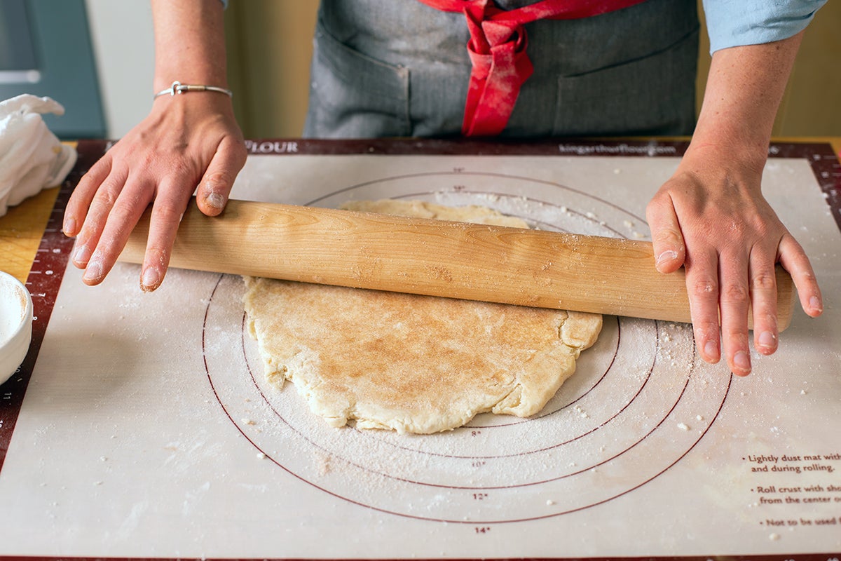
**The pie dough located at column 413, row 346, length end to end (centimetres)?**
23.0 cm

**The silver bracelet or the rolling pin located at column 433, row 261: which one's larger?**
The rolling pin

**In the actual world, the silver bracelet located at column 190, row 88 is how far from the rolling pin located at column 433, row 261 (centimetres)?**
24.5 cm

